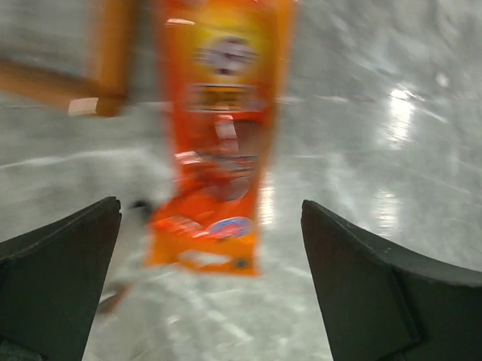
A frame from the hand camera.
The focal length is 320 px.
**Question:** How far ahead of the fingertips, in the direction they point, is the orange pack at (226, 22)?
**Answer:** About 7.8cm along the axis.

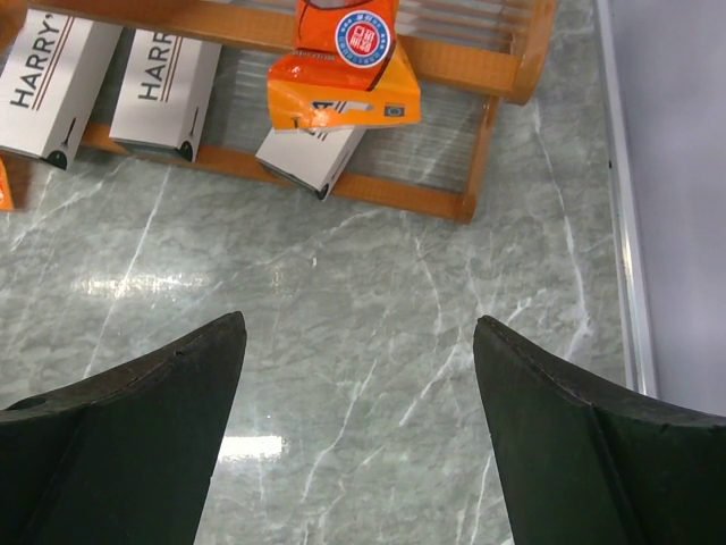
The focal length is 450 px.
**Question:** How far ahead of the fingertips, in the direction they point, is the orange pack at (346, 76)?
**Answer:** About 12.2cm along the axis.

